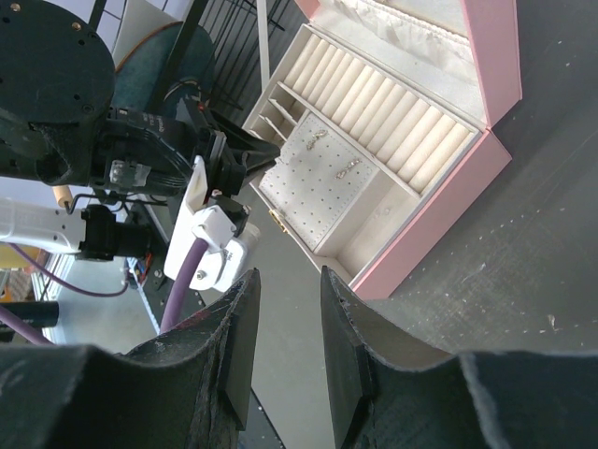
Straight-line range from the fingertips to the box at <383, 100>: 0.230 meters.
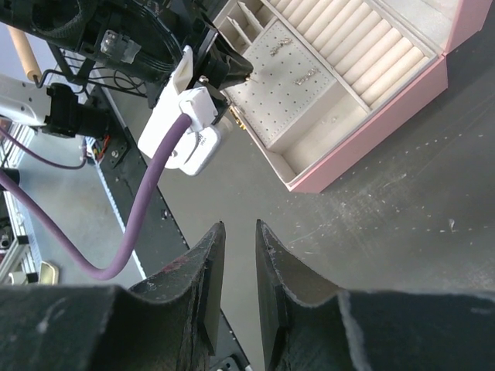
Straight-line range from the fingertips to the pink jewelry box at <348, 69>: 0.218 meters.
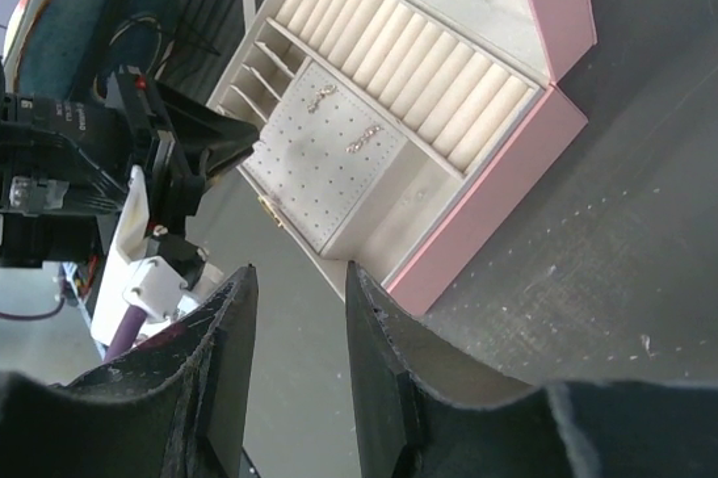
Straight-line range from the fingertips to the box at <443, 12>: 0.219 meters.
